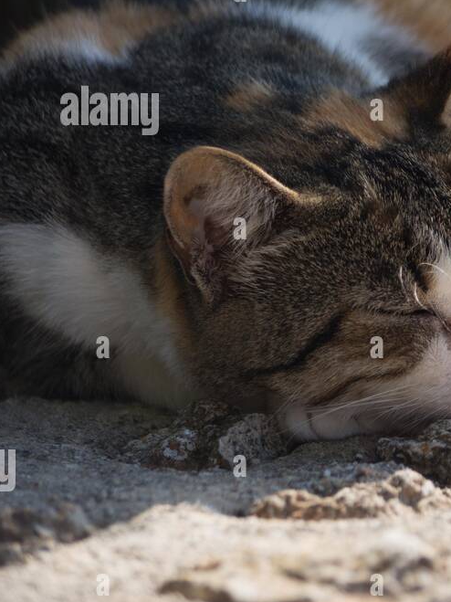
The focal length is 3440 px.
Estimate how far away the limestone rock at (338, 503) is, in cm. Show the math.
Edges: (248, 516), (432, 483)
Physical size ≈ 5.6 cm
Size in the image = √((432 - 248)² + (516 - 483)²) = 187 px
Depth = focal length × physical size / size in the image = 3440 × 5.6 / 187 = 103.0 cm
